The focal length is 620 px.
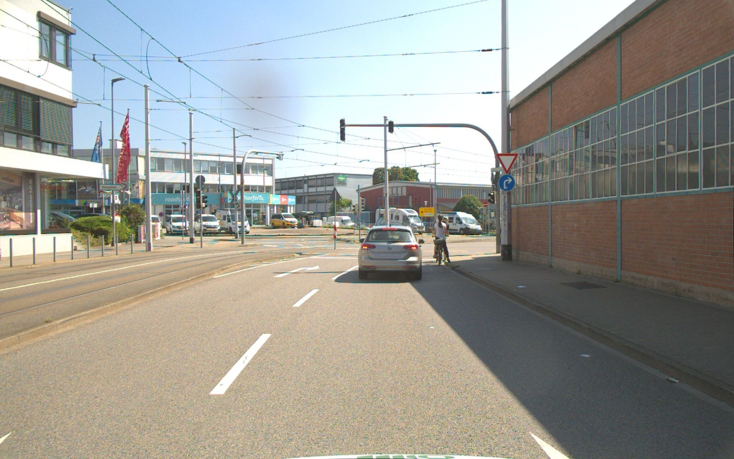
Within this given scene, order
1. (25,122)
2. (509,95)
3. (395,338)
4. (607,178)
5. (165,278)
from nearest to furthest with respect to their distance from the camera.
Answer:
(395,338) < (607,178) < (165,278) < (509,95) < (25,122)

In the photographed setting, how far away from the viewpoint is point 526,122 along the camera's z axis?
21.3 metres

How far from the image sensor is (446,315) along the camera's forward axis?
1051 centimetres

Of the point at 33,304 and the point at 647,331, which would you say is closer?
the point at 647,331

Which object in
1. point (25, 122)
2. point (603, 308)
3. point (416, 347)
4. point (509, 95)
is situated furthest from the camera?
point (25, 122)

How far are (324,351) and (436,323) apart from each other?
8.96 ft

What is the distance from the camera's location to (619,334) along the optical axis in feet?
26.6

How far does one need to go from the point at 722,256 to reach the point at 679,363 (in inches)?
171

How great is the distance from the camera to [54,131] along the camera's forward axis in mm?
29493

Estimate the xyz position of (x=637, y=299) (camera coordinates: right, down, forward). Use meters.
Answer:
(4.71, 1.25, 10.98)

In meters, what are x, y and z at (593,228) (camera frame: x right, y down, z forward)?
(5.50, 0.08, 15.39)

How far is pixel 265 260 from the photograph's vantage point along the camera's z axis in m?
25.9

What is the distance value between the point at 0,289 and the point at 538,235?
15.1 m

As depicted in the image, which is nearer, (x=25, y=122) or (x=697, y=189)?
(x=697, y=189)

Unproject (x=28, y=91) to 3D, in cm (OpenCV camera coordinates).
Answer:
(-1529, -568, 2738)

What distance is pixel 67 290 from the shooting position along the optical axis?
13361 mm

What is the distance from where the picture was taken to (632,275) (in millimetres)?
13219

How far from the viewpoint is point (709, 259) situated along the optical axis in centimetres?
1029

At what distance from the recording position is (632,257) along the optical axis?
13243 mm

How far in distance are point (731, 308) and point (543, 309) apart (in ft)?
9.59

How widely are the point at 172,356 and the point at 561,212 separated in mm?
13236

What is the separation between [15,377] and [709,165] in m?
10.4

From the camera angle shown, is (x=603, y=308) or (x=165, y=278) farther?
(x=165, y=278)
